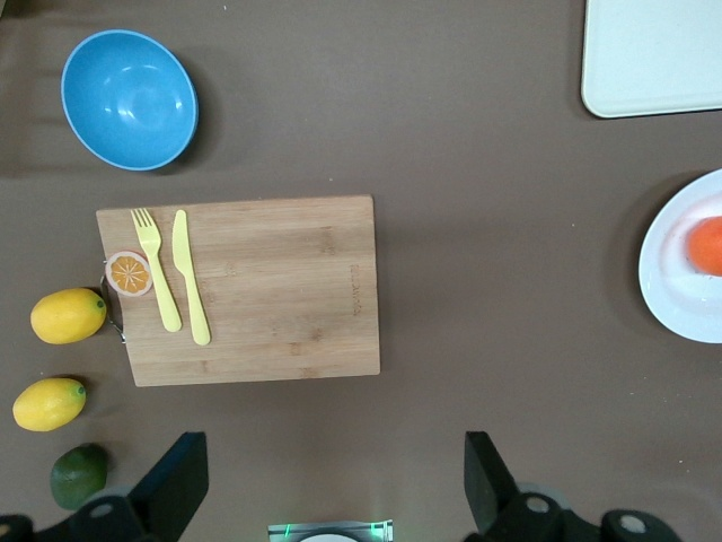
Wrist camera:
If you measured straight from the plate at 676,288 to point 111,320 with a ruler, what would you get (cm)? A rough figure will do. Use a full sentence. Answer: The distance from the plate at 676,288 to point 111,320 is 73 cm.
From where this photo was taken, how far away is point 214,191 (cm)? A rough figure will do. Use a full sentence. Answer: From where the picture was taken, point 214,191 is about 52 cm away.
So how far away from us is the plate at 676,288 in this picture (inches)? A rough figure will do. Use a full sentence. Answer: The estimated depth of the plate at 676,288 from the camera is 22 in.
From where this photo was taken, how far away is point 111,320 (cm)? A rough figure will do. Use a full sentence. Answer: From where the picture was taken, point 111,320 is about 56 cm away.
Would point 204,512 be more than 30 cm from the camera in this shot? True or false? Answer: True.
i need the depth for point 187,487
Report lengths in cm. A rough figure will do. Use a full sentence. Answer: Point 187,487 has a depth from the camera of 14 cm.
